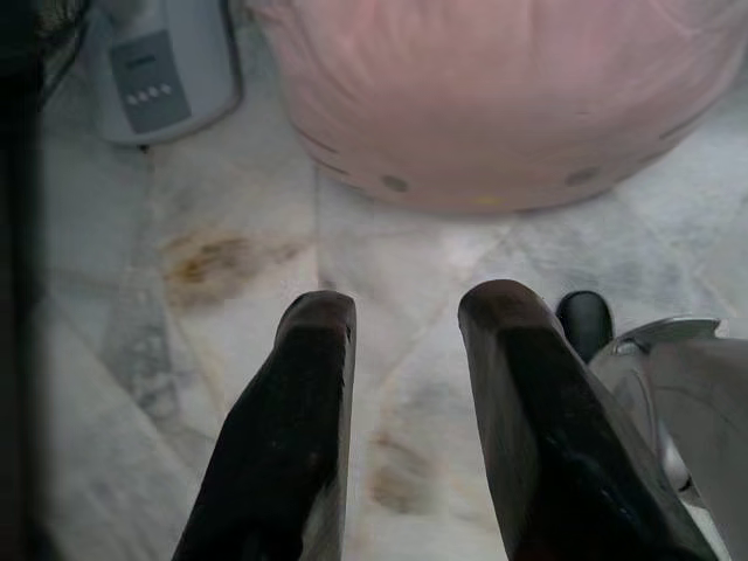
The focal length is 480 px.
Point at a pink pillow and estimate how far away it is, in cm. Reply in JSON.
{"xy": [498, 101], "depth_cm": 36.9}
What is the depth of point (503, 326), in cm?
7.8
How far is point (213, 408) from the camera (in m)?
0.697
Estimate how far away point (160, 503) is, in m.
0.735
